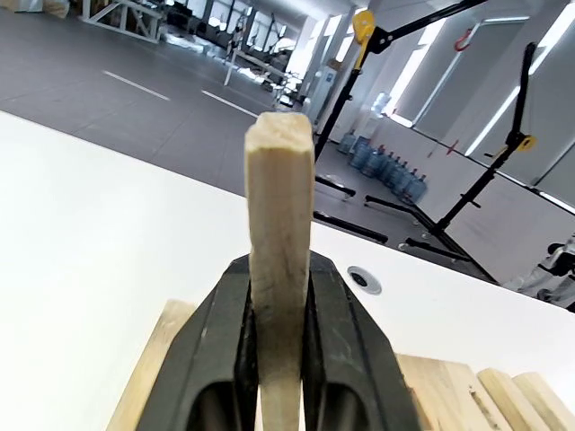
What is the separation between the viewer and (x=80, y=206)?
29.1 cm

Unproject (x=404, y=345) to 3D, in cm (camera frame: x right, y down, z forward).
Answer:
(14.1, 13.2, 32.8)

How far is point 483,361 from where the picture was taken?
1.208ft

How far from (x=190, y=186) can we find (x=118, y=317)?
24.4 cm

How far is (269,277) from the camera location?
0.198ft

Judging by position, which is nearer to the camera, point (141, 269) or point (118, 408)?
point (118, 408)

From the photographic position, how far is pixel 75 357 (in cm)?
18.0

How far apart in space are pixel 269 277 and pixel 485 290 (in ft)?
2.209

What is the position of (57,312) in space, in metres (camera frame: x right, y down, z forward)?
(-0.167, 0.057, 0.198)

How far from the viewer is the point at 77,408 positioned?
6.30 inches

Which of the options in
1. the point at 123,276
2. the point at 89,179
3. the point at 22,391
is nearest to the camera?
the point at 22,391

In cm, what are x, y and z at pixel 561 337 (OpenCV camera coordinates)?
(56.5, 21.0, 55.3)

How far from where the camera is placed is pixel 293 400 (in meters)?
0.072

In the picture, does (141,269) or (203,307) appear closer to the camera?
(203,307)

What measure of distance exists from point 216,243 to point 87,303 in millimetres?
146

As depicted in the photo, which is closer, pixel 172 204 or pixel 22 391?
pixel 22 391

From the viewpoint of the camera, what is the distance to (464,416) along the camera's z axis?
23.9 centimetres

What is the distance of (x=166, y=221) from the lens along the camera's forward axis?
32.8 centimetres

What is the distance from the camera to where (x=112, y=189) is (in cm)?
33.3

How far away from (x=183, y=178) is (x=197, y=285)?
0.219 meters

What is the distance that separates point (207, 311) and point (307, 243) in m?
0.028

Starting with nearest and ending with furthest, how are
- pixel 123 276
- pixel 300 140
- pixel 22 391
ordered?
pixel 300 140, pixel 22 391, pixel 123 276

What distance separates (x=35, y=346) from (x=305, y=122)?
22.5cm
